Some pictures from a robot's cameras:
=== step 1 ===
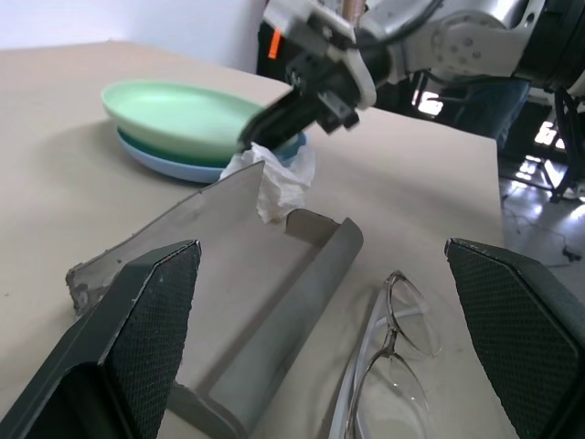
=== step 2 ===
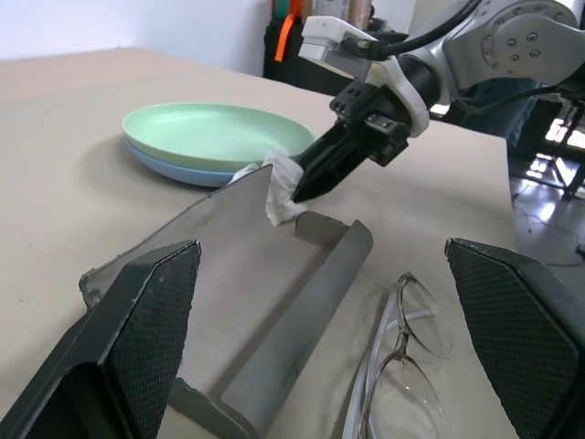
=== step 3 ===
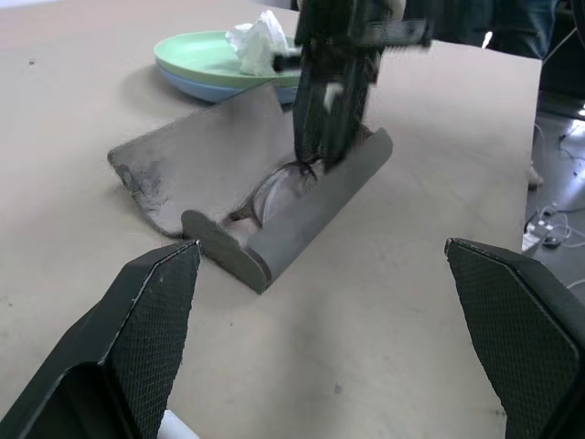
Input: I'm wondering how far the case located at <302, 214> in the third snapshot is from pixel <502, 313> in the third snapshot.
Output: Roughly 13.3 centimetres.
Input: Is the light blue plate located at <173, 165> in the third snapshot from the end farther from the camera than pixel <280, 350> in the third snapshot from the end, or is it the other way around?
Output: The light blue plate located at <173, 165> in the third snapshot from the end.
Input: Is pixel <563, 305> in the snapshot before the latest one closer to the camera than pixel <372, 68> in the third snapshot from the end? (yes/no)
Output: Yes.
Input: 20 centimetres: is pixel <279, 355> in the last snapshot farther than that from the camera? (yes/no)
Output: No.
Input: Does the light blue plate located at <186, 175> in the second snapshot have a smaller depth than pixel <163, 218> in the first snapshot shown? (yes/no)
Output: No.
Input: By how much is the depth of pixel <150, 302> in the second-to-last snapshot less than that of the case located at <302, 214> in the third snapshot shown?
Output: 13.0 centimetres.
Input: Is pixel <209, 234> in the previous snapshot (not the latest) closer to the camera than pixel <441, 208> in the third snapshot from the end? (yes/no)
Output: Yes.
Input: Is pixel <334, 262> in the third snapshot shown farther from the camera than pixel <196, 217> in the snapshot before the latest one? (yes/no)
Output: No.
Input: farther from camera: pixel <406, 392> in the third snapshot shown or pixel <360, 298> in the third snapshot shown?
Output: Pixel <360, 298> in the third snapshot shown.
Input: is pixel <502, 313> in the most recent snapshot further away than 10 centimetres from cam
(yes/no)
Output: No.
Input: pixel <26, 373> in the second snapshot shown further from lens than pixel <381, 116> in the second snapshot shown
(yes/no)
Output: No.
